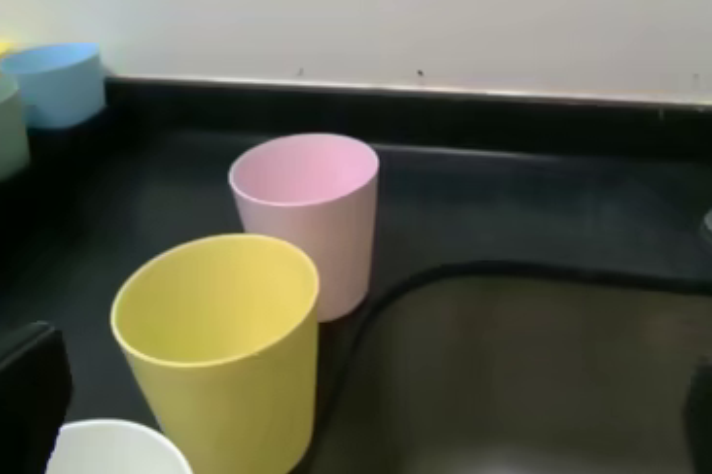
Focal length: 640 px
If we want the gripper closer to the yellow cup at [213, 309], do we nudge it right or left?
left
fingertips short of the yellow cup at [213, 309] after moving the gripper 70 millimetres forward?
yes
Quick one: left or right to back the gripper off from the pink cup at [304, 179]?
right
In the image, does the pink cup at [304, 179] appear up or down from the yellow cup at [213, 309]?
up
